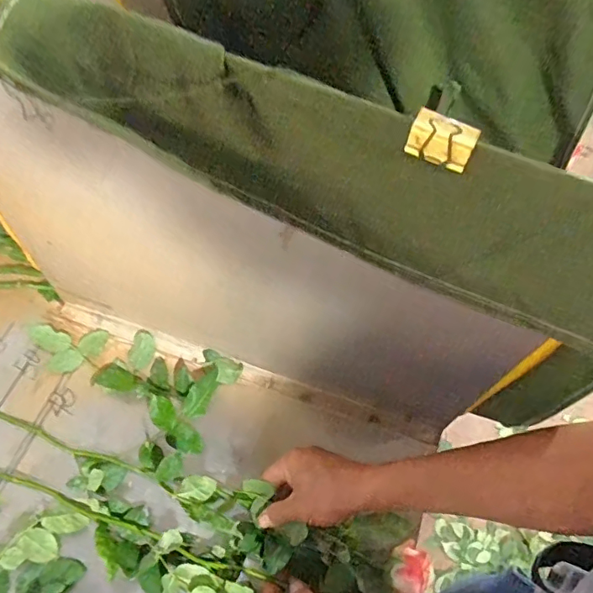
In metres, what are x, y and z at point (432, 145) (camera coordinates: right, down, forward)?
(0.071, -0.076, 0.277)

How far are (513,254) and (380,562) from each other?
0.37m

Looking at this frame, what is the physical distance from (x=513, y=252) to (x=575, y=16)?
26.2 cm

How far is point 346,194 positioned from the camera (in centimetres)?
30.5

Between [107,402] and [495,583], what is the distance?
482mm

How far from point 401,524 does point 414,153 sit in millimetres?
342

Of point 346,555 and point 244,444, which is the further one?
point 244,444

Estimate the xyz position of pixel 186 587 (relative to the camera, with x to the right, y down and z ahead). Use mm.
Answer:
(-106, 282, 465)

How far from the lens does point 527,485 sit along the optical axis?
1.301 ft

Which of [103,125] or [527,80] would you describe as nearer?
[103,125]

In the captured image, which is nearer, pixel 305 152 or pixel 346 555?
pixel 305 152

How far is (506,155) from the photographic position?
26.6 cm

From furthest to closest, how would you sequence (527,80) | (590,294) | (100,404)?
(100,404)
(527,80)
(590,294)

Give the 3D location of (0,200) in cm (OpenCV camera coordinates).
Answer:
(-27.5, -8.6, 49.4)

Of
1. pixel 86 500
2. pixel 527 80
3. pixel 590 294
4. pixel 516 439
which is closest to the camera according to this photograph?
pixel 590 294

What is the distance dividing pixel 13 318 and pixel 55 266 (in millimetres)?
126

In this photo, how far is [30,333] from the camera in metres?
0.63

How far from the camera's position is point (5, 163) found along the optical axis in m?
0.44

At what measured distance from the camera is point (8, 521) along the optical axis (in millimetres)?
524

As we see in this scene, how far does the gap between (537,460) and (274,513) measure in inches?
9.97

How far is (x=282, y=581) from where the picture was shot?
0.48 metres

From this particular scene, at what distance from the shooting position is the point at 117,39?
11.32 inches

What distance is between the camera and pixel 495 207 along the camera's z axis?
0.28 m
